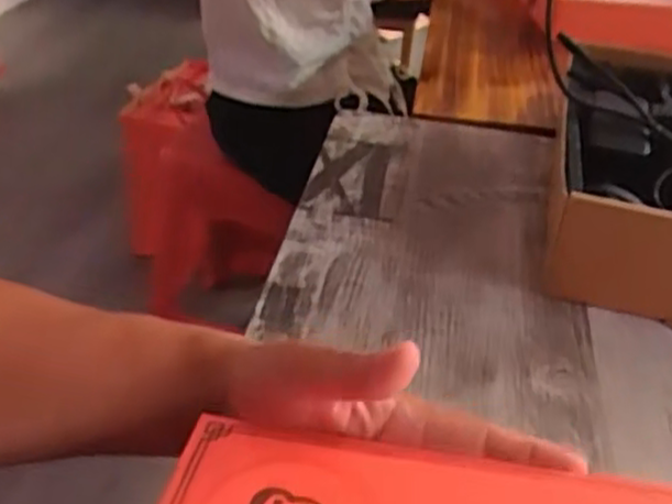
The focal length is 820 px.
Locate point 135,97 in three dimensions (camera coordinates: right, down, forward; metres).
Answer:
(-0.431, -0.334, 1.799)

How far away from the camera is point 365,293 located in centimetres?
60.3

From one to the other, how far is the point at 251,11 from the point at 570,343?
0.770 meters

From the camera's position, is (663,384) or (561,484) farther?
(663,384)

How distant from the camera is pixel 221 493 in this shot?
13.08 inches

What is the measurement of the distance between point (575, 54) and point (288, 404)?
0.619 metres

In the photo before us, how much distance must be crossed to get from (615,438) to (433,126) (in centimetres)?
46.2

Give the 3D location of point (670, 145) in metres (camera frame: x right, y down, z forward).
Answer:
(0.294, -0.093, 0.708)

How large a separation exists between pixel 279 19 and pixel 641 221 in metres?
0.745

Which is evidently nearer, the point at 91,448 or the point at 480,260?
the point at 91,448

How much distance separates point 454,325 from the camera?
22.38 inches

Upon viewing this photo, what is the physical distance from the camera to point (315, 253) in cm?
62.9

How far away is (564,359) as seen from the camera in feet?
1.774

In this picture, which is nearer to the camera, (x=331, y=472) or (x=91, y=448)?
(x=331, y=472)

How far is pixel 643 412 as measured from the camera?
50.6cm

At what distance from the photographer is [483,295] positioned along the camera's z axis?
0.609 meters

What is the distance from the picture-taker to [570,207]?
557 mm

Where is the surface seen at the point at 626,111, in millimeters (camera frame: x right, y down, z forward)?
(284, -137, 790)

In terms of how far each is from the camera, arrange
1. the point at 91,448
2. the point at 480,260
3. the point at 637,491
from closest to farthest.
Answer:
the point at 637,491 → the point at 91,448 → the point at 480,260

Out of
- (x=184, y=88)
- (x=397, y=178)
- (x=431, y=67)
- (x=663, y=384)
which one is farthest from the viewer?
(x=184, y=88)

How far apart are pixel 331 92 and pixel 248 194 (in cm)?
22.6

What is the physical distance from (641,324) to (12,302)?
1.374ft

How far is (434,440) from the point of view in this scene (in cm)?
36.0
